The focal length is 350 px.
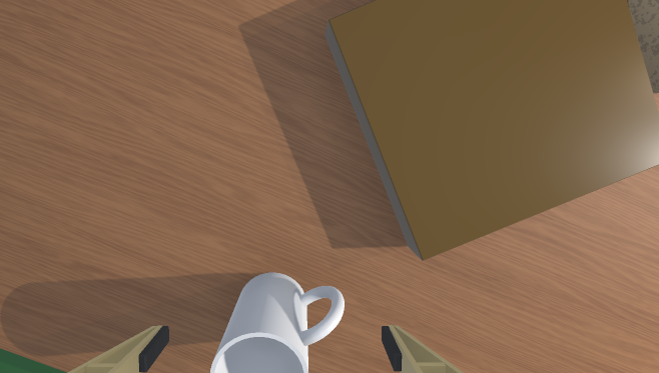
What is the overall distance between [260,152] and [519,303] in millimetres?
289

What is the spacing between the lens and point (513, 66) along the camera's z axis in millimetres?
279

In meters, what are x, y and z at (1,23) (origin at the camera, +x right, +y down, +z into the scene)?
(-0.282, -0.140, 0.280)

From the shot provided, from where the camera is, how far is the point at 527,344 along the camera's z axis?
1.172ft

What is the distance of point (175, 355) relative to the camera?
12.99 inches

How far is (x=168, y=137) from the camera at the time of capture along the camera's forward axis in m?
0.30

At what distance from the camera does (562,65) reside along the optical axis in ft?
0.93

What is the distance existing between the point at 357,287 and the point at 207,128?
0.20m

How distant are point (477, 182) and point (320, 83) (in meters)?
0.16

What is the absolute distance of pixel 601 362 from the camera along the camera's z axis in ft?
1.20

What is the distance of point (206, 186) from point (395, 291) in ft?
0.67

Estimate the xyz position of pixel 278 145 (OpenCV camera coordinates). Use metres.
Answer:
(-0.047, -0.037, 0.313)

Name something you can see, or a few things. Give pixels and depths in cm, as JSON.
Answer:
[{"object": "mug", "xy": [264, 363], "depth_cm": 29.0}, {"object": "box", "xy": [499, 89], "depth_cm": 28.1}]

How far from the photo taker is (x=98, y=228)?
30.9cm

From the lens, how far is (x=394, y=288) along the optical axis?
13.34 inches
